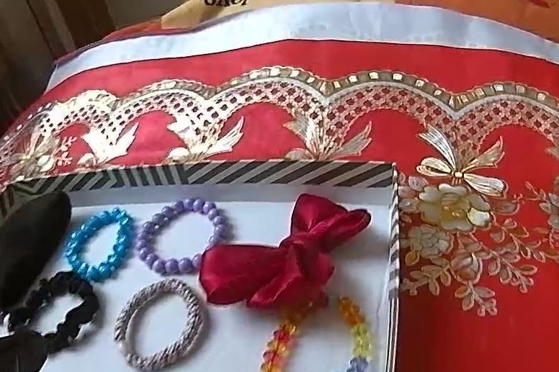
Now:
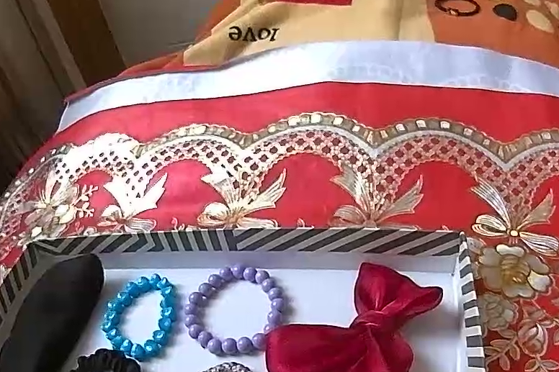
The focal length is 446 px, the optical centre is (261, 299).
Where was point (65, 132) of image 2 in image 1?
[51, 91]
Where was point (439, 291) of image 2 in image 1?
[365, 213]
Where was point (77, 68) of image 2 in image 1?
[71, 38]
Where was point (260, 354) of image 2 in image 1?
[197, 272]
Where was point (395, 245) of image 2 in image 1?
[331, 176]
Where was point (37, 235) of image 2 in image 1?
[18, 181]
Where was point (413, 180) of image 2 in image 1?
[361, 126]
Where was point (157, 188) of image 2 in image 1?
[128, 137]
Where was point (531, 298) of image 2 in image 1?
[468, 232]
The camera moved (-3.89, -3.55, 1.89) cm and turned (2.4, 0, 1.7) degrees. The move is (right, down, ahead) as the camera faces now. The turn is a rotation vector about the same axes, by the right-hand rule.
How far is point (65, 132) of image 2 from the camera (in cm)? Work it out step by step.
Match in image 1: (51, 91)
Lens distortion: too large to triangulate
Depth ≈ 45.6 cm
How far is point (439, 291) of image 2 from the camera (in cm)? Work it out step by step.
Match in image 1: (365, 213)
Lens distortion: too large to triangulate
Depth ≈ 22.4 cm
